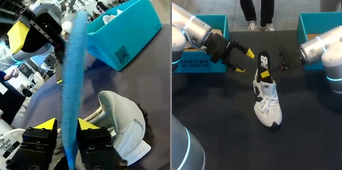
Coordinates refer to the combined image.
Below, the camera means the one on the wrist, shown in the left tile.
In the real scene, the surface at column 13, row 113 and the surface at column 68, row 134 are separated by 37 in, point to point.
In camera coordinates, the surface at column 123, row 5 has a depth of 14 in.
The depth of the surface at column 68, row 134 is 3 in.
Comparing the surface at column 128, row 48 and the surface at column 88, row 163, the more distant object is the surface at column 128, row 48.
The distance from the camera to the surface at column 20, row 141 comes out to 4 in.
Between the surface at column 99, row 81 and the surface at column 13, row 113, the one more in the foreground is the surface at column 99, row 81.
